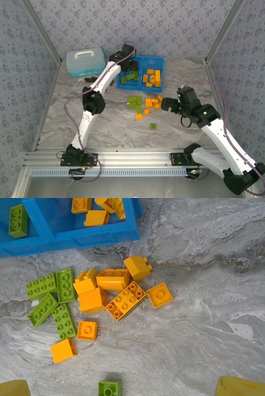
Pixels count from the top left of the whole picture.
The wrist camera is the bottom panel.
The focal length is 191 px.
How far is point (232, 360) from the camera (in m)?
0.262
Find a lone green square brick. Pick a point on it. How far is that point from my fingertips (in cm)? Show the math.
Where the fingertips would meet: pixel (122, 386), depth ≈ 9.3 cm
Lone green square brick: pixel (110, 391), depth ≈ 29.2 cm
Forward = object depth - fingertip depth = 29.2 - 9.3 = 19.9 cm
Right of the fingertips ≈ -1.8 cm
Down from the fingertips ≈ 8.3 cm
Distance = √(forward² + right² + down²) = √(19.9² + (-1.8)² + 8.3²) = 21.6 cm
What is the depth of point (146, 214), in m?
0.340
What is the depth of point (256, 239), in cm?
27.9
